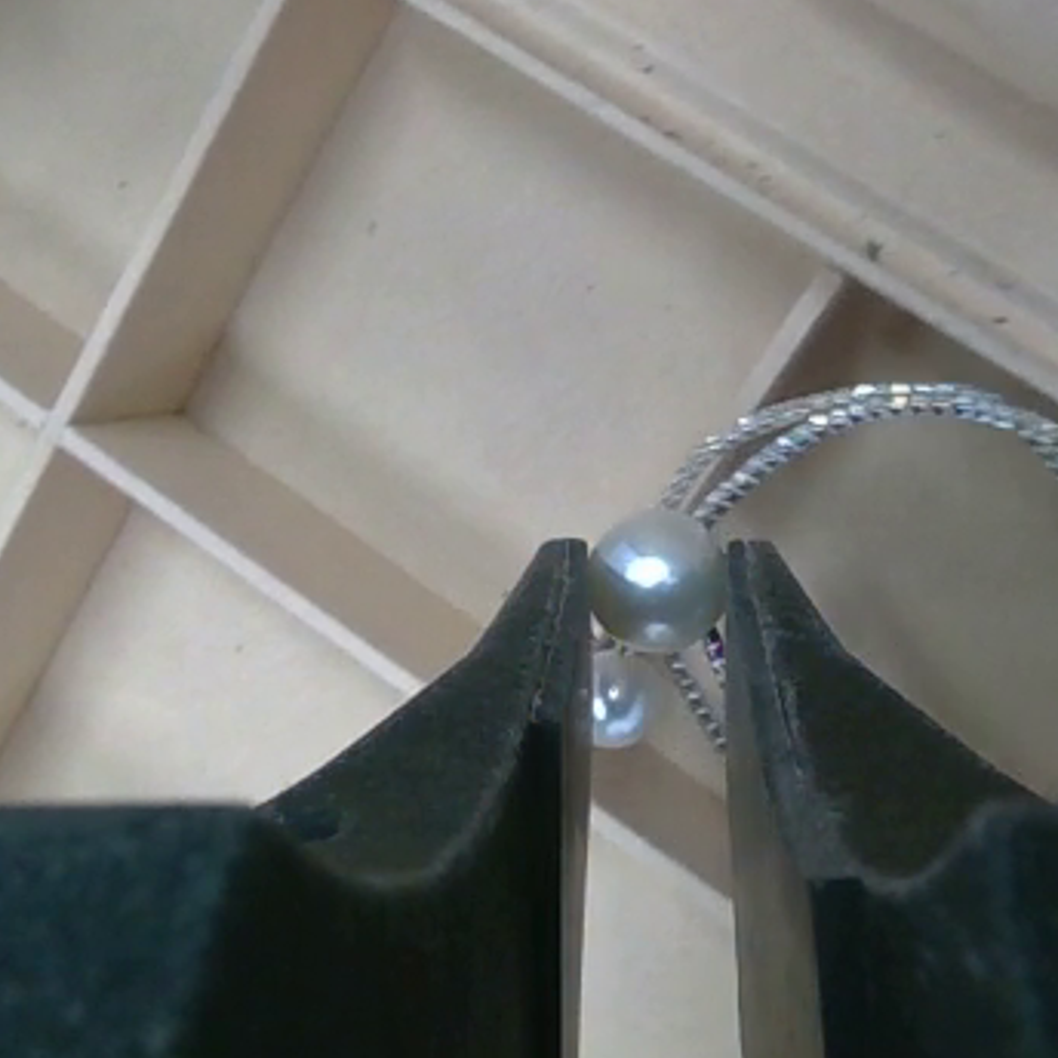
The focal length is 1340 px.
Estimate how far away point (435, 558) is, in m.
0.214
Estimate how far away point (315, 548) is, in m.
0.201
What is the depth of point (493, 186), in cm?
20.8
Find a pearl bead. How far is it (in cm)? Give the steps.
Pixel: (653, 567)
Opposite edges: (656, 509), (656, 650)
Apparent span = 650 - 509 = 141 px
True span ~ 1.5 cm
Depth = focal length * true span / apparent span = 1340 * 1.5 / 141 = 14.3 cm
